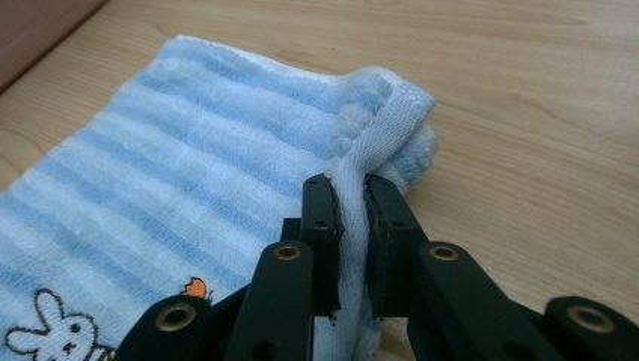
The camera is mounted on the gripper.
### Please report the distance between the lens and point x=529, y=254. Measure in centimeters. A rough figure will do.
Maybe 11 cm.

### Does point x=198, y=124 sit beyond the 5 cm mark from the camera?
yes

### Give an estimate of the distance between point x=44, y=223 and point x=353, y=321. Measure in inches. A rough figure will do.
My estimate is 4 in.

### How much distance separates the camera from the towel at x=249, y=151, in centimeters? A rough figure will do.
Depth: 11 cm.

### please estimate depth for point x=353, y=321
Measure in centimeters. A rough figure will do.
I'd say 8 cm.

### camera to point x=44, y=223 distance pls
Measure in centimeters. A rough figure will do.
10 cm.

